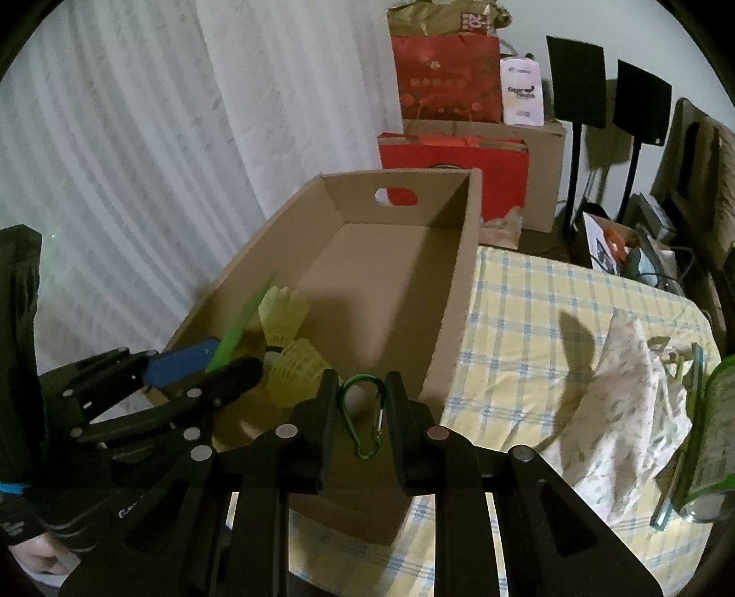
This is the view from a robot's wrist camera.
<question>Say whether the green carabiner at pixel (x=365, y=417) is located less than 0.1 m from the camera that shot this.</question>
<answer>no</answer>
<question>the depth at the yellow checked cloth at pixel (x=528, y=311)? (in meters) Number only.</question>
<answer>0.262</answer>
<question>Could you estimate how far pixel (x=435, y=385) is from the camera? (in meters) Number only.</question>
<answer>0.143</answer>
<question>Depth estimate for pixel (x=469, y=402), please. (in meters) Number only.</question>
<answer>0.219</answer>
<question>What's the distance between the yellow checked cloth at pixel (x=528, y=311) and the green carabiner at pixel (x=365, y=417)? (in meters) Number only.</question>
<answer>0.198</answer>
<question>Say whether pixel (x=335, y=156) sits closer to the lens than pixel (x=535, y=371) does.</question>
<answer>no</answer>
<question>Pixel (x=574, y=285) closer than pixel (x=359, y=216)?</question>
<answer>yes</answer>
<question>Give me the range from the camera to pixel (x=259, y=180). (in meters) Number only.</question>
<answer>0.301</answer>
